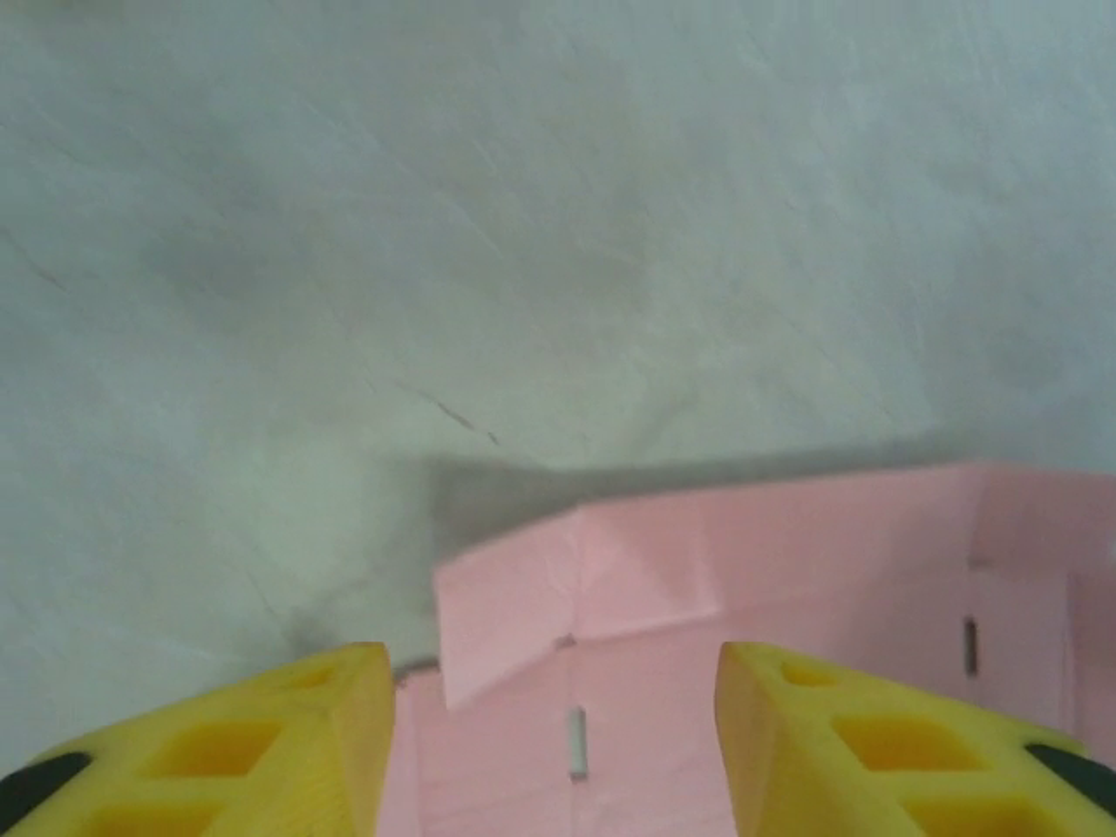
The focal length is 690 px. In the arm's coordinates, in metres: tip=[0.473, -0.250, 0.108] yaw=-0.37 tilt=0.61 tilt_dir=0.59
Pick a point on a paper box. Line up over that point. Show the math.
Paper box: pixel (785, 595)
Spot straight below the gripper: (425, 575)
Offset right in the image ≈ 0.110 m
Offset up in the image ≈ -0.014 m
Image right, in the arm's axes = (cos(yaw), sin(yaw)) = (cos(-0.37), sin(-0.37)) = (0.932, -0.362)
Image up, in the arm's axes = (-sin(yaw), cos(yaw)) = (0.362, 0.932)
Move = offset right × image right + offset up × image up = 0.110 × (0.932, -0.362) + (-0.014) × (0.362, 0.932) = (0.097, -0.053) m
New position = tip + move = (0.473, -0.250) + (0.097, -0.053) = (0.570, -0.303) m
Length of the move = √(0.097² + (-0.053)²) = 0.111 m
Lined up before moving (within 0.02 m)? 0.111 ≥ 0.02, so no
